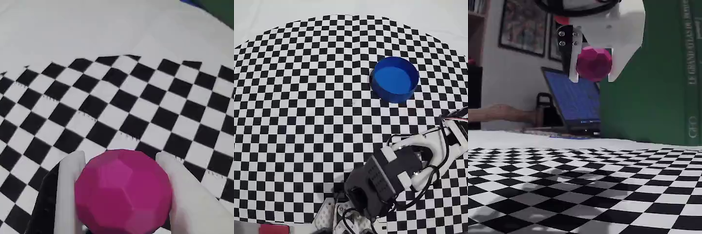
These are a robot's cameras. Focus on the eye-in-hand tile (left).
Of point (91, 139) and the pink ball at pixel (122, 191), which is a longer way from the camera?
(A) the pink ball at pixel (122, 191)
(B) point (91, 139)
(B)
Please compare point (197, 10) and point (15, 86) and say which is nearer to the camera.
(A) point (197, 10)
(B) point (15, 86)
(B)
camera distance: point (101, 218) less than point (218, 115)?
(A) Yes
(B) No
(A)
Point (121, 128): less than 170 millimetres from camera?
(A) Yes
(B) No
(B)
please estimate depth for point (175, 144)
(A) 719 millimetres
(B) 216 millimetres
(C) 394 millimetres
(B)
